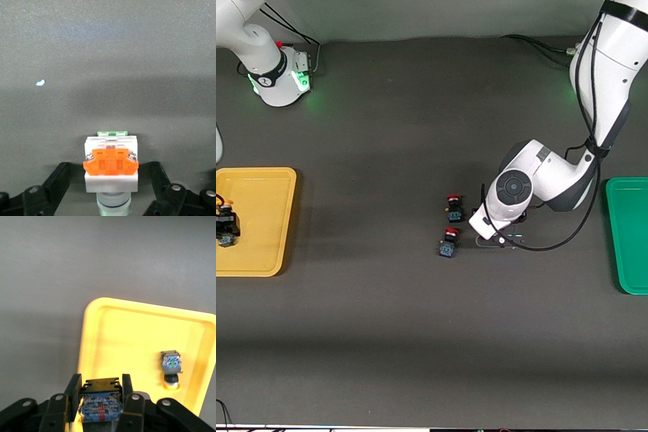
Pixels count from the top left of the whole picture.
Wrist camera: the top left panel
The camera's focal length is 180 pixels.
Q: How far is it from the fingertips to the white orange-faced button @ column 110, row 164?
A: I estimate 5.7 cm.
